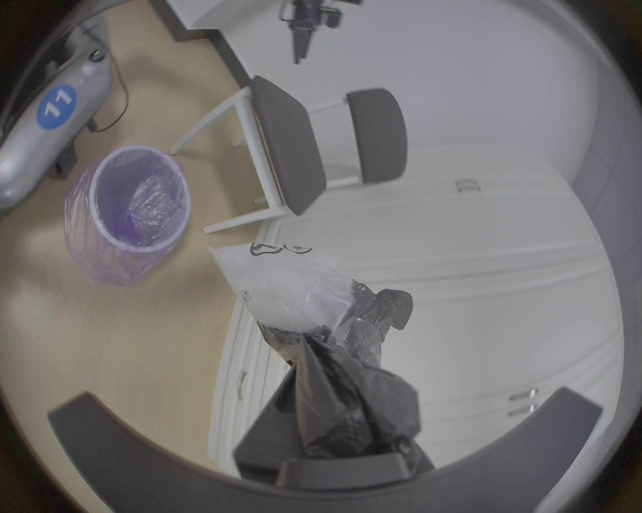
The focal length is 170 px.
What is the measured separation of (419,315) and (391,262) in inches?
7.71

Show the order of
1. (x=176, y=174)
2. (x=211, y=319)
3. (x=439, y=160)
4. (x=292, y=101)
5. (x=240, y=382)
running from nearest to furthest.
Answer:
1. (x=176, y=174)
2. (x=292, y=101)
3. (x=240, y=382)
4. (x=211, y=319)
5. (x=439, y=160)

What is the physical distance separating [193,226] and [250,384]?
61.3 cm

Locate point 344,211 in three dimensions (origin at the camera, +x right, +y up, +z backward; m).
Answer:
(0.105, 0.199, -0.749)

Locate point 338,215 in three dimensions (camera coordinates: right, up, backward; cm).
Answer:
(7.7, 18.0, -75.0)

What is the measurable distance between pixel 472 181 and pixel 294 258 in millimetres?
900

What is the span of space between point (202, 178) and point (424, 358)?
99.9 cm

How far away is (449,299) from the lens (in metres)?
0.427

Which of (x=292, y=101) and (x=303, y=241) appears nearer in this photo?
(x=292, y=101)

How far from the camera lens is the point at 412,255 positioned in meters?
0.538

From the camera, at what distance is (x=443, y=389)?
31.8 cm

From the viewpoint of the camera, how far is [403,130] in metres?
0.563

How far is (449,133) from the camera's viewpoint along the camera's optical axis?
844 millimetres

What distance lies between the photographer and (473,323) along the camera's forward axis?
0.367m

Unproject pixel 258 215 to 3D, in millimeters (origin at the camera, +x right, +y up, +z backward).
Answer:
(-187, 125, -500)

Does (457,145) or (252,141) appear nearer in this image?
(252,141)

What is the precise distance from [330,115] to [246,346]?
1.323m

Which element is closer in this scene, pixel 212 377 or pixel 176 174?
pixel 176 174

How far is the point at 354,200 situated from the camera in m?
0.764

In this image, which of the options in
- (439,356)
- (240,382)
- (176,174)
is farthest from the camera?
(240,382)

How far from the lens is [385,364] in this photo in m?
0.413

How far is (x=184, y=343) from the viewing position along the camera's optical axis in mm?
471

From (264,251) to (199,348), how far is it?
0.682m
